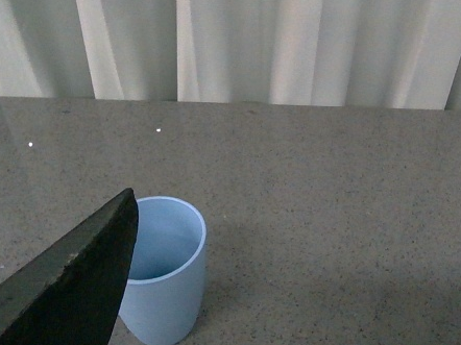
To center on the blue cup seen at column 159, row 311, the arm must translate left.
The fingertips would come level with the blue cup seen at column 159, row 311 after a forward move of 4.2 inches.
